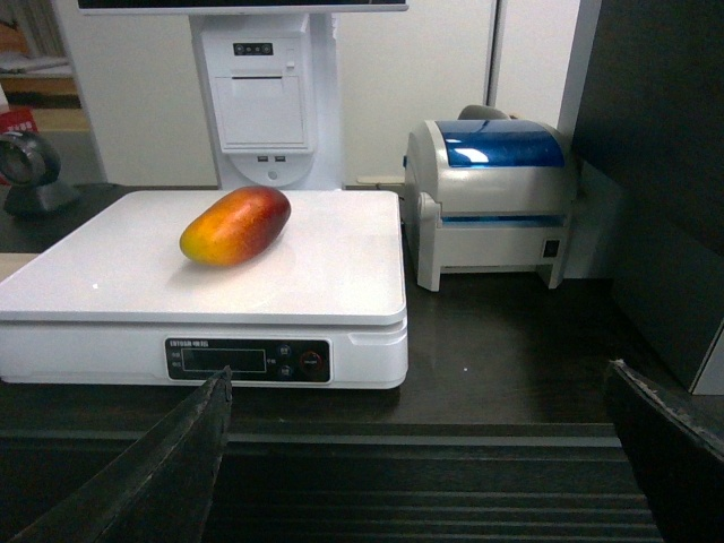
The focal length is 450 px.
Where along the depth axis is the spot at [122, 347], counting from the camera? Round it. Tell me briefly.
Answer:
14 inches or so.
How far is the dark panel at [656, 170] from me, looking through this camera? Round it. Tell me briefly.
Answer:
About 13 inches from the camera.
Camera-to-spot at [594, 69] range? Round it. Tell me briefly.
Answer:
Estimated at 17 inches.
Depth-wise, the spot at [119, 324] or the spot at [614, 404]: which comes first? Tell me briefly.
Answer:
The spot at [614, 404] is nearer the lens.
